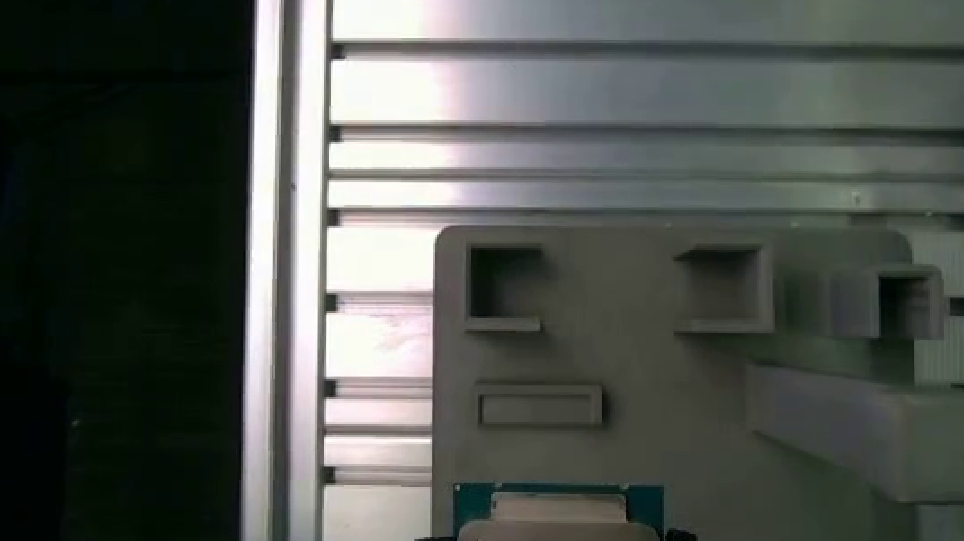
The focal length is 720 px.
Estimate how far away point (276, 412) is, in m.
0.33
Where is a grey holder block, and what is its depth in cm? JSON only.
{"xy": [921, 444], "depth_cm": 18.2}
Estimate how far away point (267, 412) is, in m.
0.33
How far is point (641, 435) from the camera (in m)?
0.32
